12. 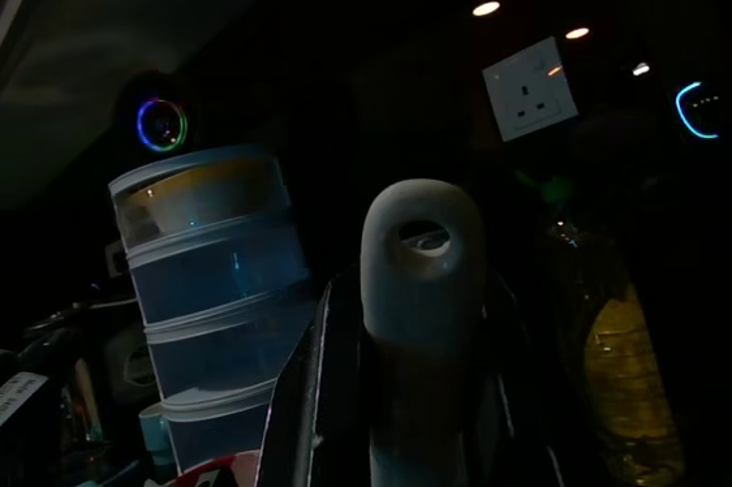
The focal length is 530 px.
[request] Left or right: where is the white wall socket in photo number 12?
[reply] Right.
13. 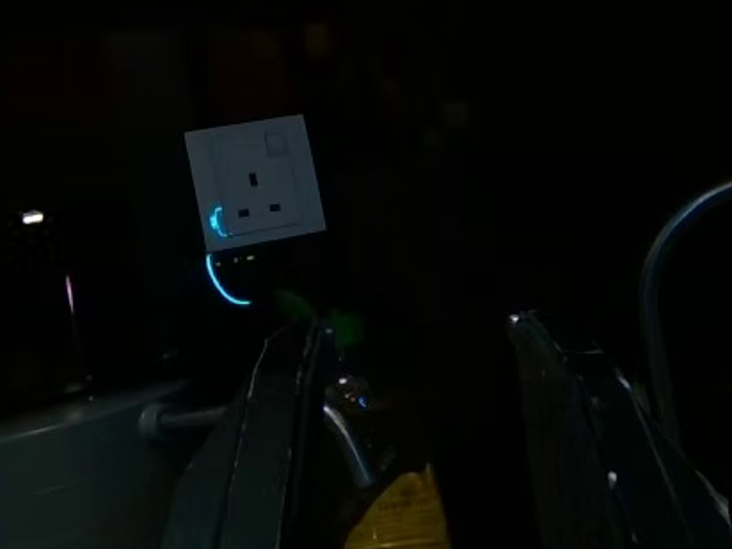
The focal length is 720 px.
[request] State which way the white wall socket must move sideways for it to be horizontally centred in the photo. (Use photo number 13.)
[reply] Right.
